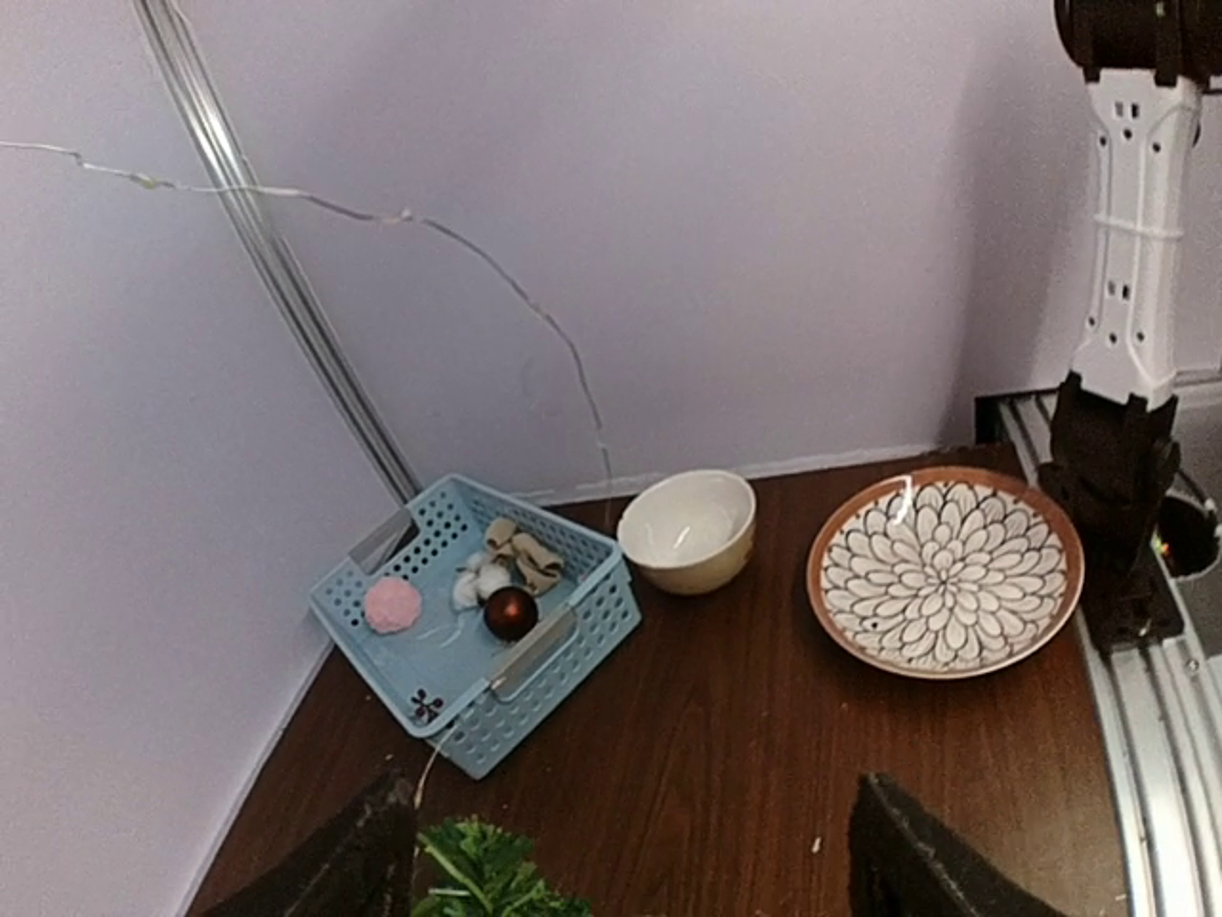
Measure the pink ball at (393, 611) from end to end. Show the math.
True size ≈ 5.5 cm
Endpoints: (393, 577), (393, 631)
Apparent size = 631 - 577 = 54 px
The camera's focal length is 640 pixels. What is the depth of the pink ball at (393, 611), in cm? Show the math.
Distance from the camera = focal length × true size / apparent size = 640 × 5.5 / 54 = 65.2 cm
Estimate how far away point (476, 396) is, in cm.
73.8
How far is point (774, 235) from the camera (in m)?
0.55
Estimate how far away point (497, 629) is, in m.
0.54
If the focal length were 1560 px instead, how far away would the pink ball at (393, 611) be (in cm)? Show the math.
Distance from the camera = focal length × true size / apparent size = 1560 × 5.5 / 54 = 158.9 cm
